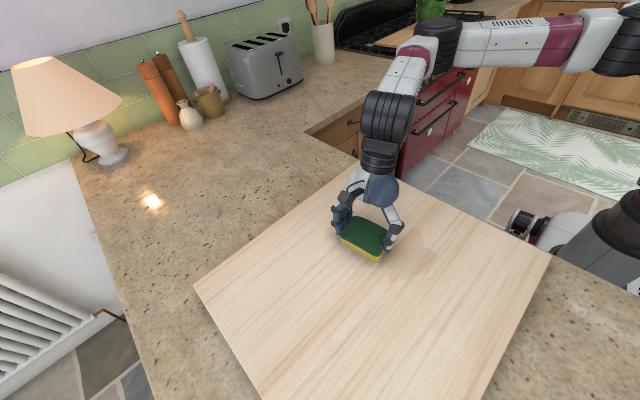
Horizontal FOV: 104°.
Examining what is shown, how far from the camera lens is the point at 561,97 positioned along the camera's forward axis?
216.8 centimetres

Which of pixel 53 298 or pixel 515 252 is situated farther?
pixel 53 298

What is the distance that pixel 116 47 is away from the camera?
0.928 meters

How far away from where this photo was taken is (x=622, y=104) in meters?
1.940

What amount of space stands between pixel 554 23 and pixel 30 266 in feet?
6.172

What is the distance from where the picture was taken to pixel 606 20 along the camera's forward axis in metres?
0.437

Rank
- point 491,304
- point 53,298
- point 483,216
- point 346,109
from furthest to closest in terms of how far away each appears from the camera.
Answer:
point 483,216 > point 53,298 > point 346,109 > point 491,304

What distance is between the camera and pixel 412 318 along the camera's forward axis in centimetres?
41.8

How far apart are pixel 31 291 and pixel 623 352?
5.919 ft

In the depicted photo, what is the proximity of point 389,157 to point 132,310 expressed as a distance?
590 mm

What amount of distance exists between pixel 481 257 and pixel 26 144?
1441 mm

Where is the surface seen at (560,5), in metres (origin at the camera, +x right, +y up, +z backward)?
(1.813, 1.466, -1.887)

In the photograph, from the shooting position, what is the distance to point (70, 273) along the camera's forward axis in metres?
1.185

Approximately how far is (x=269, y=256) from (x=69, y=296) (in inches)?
53.84

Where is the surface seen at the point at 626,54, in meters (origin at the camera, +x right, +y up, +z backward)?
(0.551, 0.262, -0.450)

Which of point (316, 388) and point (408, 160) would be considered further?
point (408, 160)

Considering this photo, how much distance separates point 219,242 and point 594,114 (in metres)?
3.071

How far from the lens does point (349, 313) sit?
435 mm

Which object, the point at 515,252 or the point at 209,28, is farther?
the point at 209,28

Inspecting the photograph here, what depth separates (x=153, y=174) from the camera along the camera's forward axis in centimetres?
84.3

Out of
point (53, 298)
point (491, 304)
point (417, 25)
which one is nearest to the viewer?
point (491, 304)

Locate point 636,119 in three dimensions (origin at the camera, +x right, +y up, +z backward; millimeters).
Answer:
(2463, 626, -1948)

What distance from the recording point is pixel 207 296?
19.15 inches
